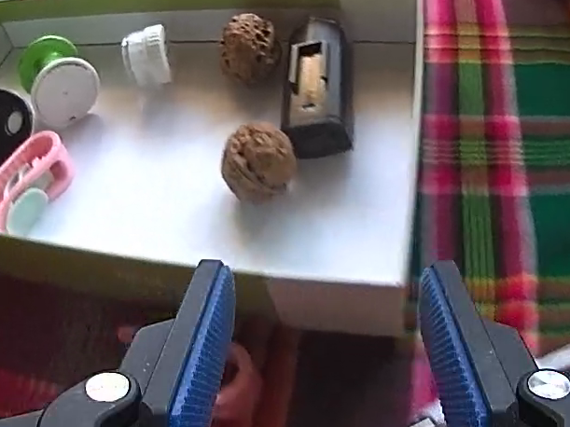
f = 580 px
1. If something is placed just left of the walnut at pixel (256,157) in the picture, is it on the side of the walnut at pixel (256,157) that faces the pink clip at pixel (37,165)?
yes
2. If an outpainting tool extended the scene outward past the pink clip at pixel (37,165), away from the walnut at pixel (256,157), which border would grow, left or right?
left
